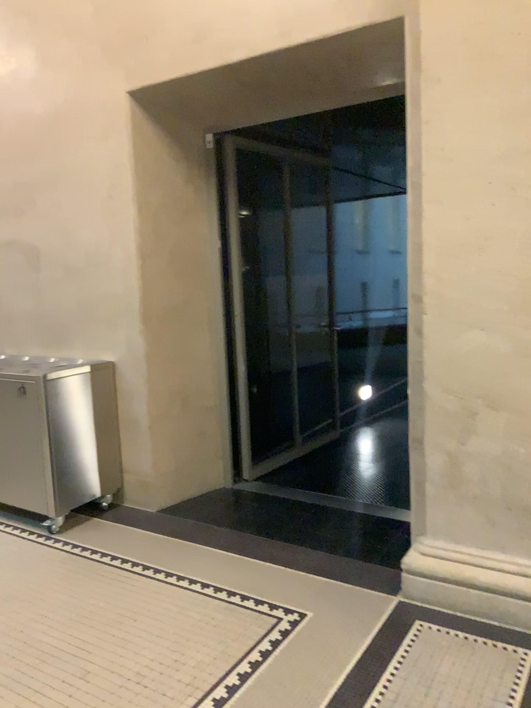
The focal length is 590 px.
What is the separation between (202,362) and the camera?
13.6ft

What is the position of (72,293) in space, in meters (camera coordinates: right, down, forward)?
(-1.36, -0.38, 4.17)

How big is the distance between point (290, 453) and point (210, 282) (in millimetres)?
1628

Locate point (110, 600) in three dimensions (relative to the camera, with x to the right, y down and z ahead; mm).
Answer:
(-740, 1223, 2836)

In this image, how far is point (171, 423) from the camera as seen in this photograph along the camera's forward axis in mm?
3957

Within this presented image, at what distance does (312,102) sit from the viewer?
3484 mm

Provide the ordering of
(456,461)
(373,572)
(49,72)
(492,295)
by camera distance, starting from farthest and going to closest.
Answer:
1. (49,72)
2. (373,572)
3. (456,461)
4. (492,295)

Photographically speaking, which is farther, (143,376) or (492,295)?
(143,376)

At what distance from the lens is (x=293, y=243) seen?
4.84 m

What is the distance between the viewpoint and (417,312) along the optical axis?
108 inches

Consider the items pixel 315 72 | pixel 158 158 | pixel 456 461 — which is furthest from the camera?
pixel 158 158

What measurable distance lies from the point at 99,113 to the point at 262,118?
1.06 meters

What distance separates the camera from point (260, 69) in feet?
10.6

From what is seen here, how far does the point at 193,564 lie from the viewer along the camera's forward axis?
125 inches

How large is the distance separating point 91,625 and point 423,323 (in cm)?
202

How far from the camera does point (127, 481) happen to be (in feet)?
13.3

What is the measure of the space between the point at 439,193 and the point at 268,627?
203cm

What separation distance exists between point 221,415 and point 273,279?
1.15 m

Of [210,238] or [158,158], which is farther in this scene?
[210,238]

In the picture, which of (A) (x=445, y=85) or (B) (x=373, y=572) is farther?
(B) (x=373, y=572)

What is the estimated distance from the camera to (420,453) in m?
2.79

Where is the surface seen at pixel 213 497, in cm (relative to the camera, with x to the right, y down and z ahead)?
(-36, 106, 413)

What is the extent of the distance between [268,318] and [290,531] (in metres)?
1.67
